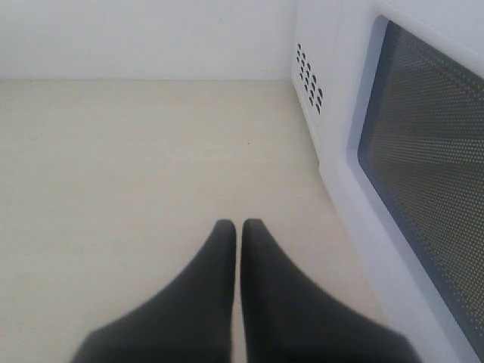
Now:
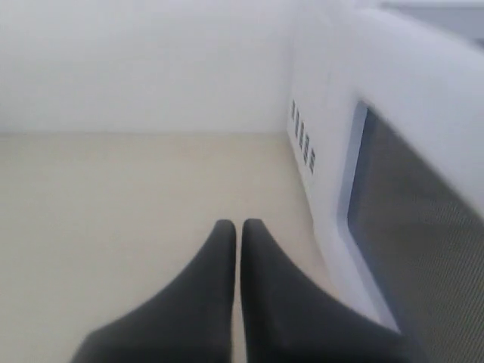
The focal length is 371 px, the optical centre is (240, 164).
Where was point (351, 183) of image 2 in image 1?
[364, 112]
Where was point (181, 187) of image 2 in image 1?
[180, 133]
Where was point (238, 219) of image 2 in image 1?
[240, 163]
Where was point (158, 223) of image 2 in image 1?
[156, 167]
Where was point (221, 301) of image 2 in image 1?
on the gripper
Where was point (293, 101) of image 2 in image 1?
[298, 44]
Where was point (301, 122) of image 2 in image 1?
[307, 63]
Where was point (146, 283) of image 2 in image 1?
[145, 224]
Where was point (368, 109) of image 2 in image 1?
[390, 21]
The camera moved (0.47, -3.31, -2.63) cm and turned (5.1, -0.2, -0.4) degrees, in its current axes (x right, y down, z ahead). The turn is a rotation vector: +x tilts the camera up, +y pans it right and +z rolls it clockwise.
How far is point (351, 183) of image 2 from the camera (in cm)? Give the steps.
In image 1: (364, 112)
Lens distortion: small
Without the rotation = (364, 112) rotated by (-5.1, 0.2, 0.4) degrees = (365, 146)
Parallax in y = 146 - 183 = -37 px
Pixels from centre = 146 - 164 = -18 px
Depth = (focal length · move down - pixels from centre · move ahead) / parallax = (371 · (-3.31) - (-18) · (-2.63)) / (-37) = (-1228.01 - 47.34) / (-37) = -1275.35 / (-37) = 34.5 cm
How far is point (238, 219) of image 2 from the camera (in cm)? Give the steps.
In image 1: (240, 163)
Lens distortion: small
Without the rotation = (240, 163) rotated by (-5.1, 0.2, 0.4) degrees = (241, 196)
Parallax in y = 196 - 219 = -23 px
Pixels from centre = 196 - 164 = 32 px
Depth = (focal length · move down - pixels from centre · move ahead) / parallax = (371 · (-3.31) - 32 · (-2.63)) / (-23) = (-1228.01 - (-84.16)) / (-23) = -1143.85 / (-23) = 49.7 cm
